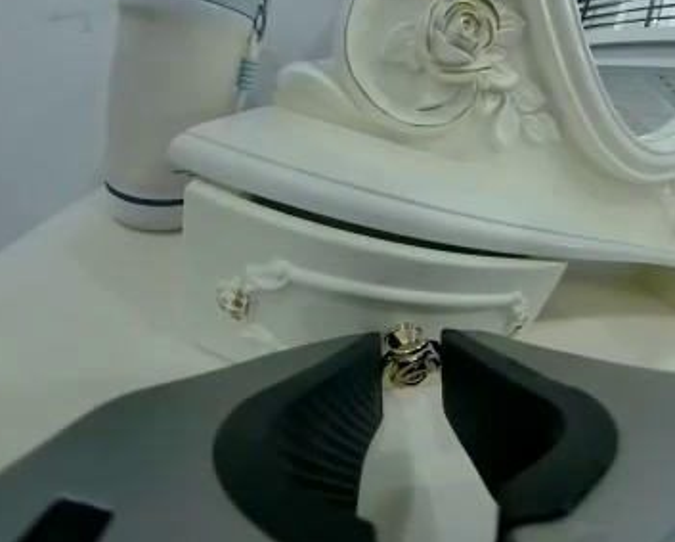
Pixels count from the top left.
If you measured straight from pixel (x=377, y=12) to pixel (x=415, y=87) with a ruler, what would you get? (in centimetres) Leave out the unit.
6.2
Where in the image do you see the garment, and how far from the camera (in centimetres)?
garment not visible
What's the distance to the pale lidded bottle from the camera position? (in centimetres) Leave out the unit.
14.0
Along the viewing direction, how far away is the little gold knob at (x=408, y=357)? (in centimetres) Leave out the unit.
11.3
